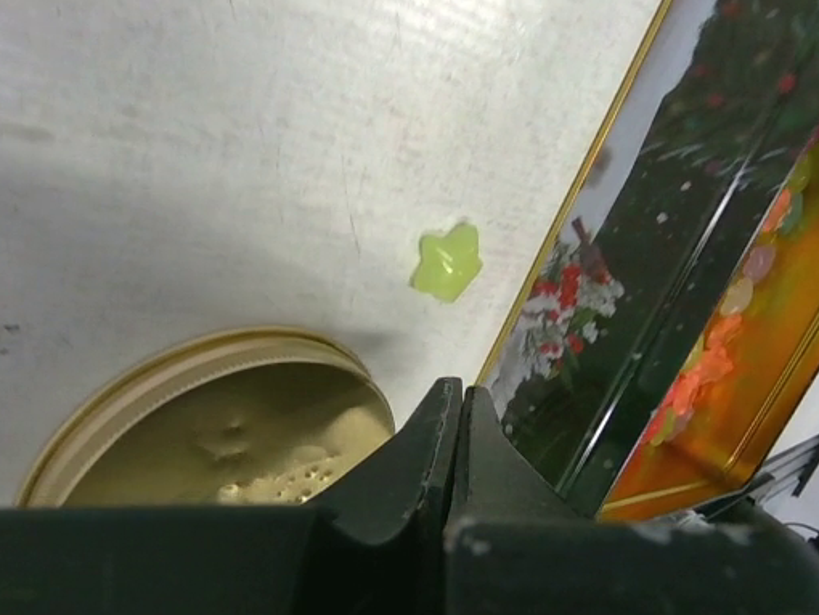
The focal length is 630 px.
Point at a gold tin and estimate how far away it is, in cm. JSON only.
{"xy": [246, 415], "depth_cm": 13.3}
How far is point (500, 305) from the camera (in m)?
0.193
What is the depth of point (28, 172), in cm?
9.3
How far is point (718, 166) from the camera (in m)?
0.163
